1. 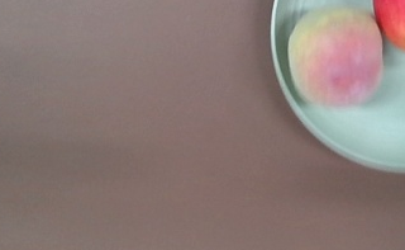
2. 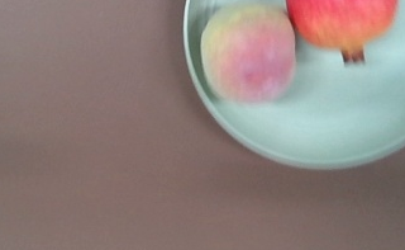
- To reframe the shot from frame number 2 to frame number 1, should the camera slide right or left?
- Left.
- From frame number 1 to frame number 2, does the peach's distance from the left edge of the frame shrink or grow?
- Shrink.
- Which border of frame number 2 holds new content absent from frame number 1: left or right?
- Right.
